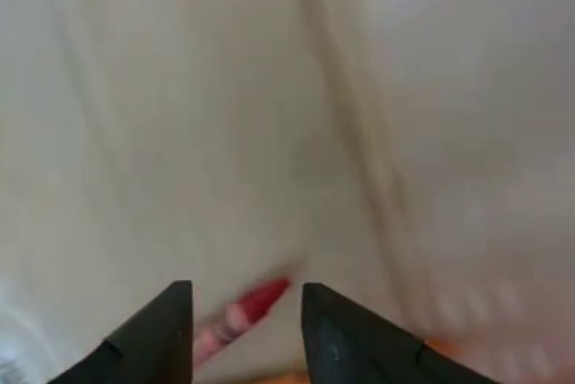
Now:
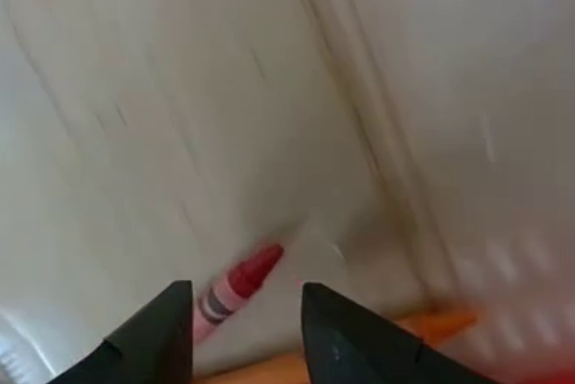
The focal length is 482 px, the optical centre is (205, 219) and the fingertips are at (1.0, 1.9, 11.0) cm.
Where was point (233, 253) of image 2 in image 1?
[243, 283]
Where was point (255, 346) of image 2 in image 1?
[255, 367]
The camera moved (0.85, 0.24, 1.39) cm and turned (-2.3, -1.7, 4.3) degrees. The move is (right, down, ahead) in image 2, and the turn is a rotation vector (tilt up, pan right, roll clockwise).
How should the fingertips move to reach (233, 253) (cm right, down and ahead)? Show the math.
In image 1: (243, 283)
Lens distortion: small
With the camera's turn undone = (243, 283) rotated by (2.3, 1.7, -4.3) degrees = (261, 260)
Shift in x = 261 − 233 = 28 px
Pixels from centre = 261 − 205 = 56 px
Depth = (focal length × move right − pixels from centre × move ahead) / shift = (482 × 0.85 − 56 × 1.39) / 28 = (409.7 − 77.84) / 28 = 331.86 / 28 = 11.9 cm
Right of the camera = (x − centre x) × depth / focal length = (233 − 205) × 11.9 / 482 = 0.7 cm
Down from the camera = (y − centre y) × depth / focal length = (253 − 219) × 11.9 / 482 = 0.8 cm
Offset = (right, down, depth) − fingertips = (0.7, 0.8, 11.9) − (1.0, 1.9, 11.0) = (-0.3, -1.1, 0.9) cm
Between the fingers? maybe
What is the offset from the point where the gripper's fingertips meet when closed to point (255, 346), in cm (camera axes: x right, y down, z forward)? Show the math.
In image 1: (255, 367)
Lens distortion: small
With the camera's turn undone = (255, 367) rotated by (2.3, 1.7, -4.3) degrees = (279, 342)
Shift in x = 279 − 255 = 24 px
Pixels from centre = 279 − 205 = 74 px
Depth = (focal length × move right − pixels from centre × move ahead) / shift = (482 × 0.85 − 74 × 1.39) / 24 = (409.7 − 102.86) / 24 = 306.84 / 24 = 12.8 cm
Right of the camera = (x − centre x) × depth / focal length = (255 − 205) × 12.8 / 482 = 1.3 cm
Down from the camera = (y − centre y) × depth / focal length = (346 − 219) × 12.8 / 482 = 3.4 cm
Offset = (right, down, depth) − fingertips = (1.3, 3.4, 12.8) − (1.0, 1.9, 11.0) = (0.3, 1.5, 1.8) cm
Between the fingers? no
